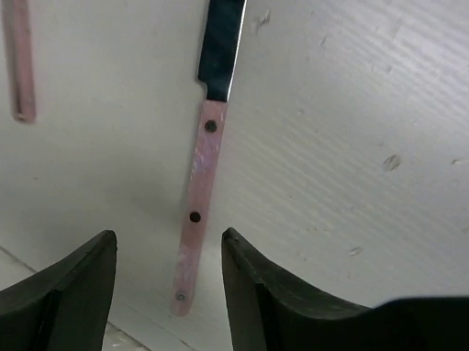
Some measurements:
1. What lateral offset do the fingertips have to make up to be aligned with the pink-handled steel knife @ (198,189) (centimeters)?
From here, 1.4 centimeters to the right.
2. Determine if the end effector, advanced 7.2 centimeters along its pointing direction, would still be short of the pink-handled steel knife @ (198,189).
no
